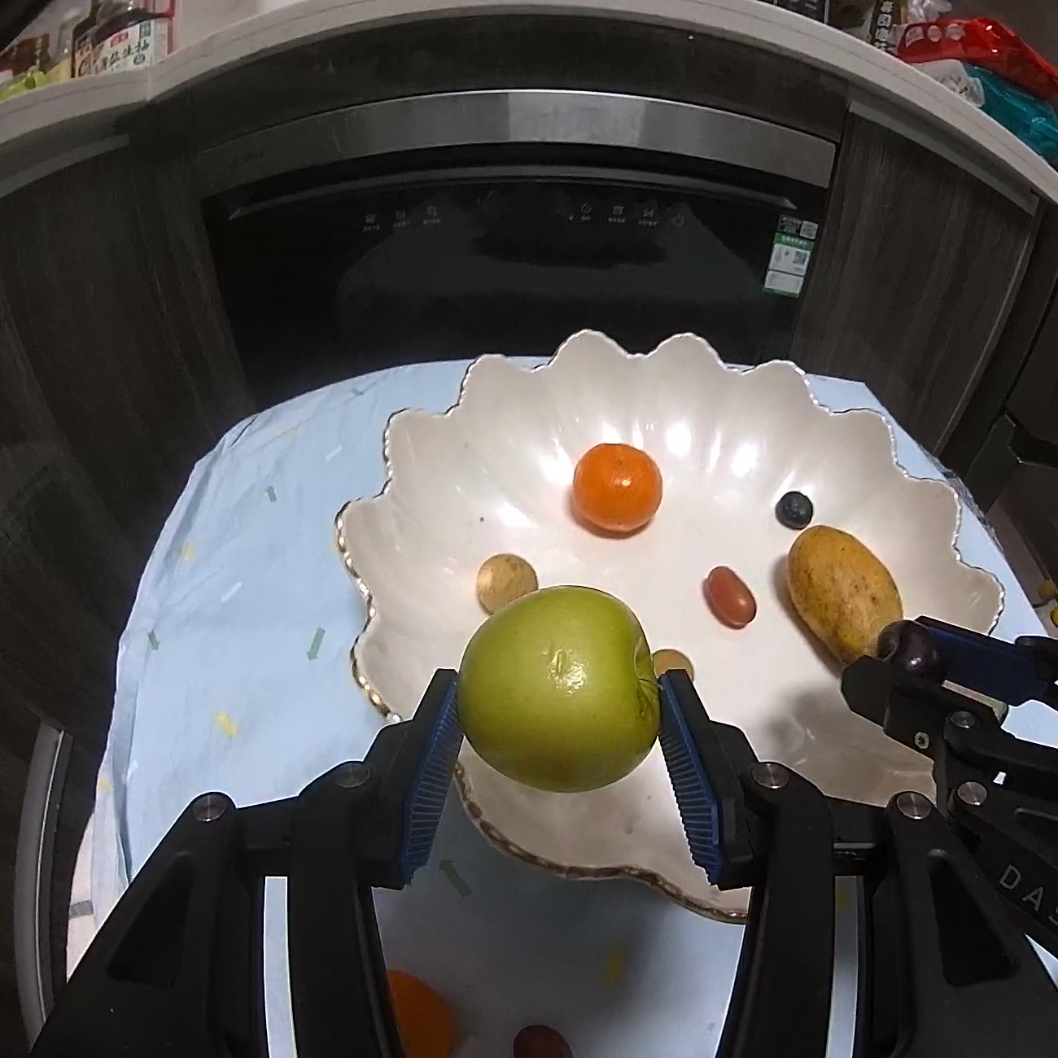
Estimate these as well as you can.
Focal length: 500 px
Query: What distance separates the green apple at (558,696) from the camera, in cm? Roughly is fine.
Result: About 9 centimetres.
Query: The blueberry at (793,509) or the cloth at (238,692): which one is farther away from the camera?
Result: The blueberry, I'd say.
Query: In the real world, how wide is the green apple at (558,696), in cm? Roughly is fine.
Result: Roughly 4 centimetres.
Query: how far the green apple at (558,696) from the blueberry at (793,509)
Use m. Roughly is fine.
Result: My estimate is 0.22 metres.
